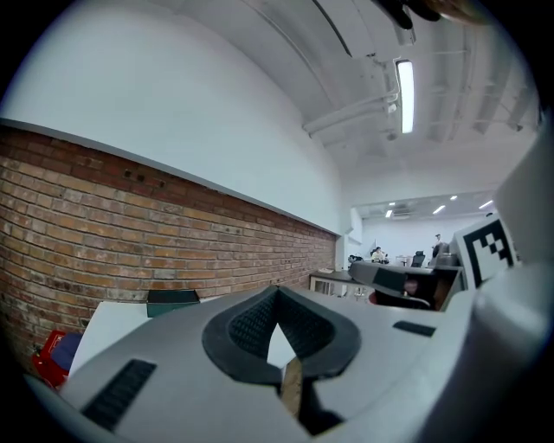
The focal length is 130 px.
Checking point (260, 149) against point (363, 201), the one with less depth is point (260, 149).
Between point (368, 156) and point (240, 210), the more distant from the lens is point (368, 156).
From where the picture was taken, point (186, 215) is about 26 inches away.
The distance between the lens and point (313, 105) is 65 inches.
